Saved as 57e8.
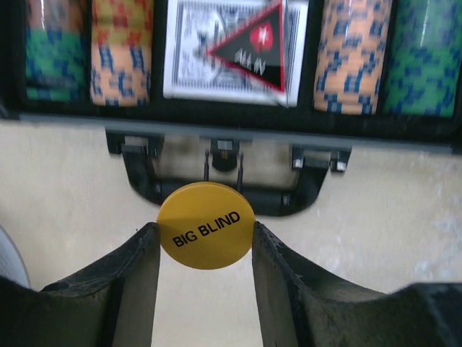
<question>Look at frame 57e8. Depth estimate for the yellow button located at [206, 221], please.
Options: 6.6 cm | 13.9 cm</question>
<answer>13.9 cm</answer>
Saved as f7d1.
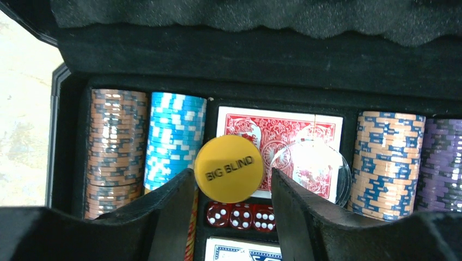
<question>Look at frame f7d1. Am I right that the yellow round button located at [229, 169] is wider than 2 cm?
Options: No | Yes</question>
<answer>Yes</answer>
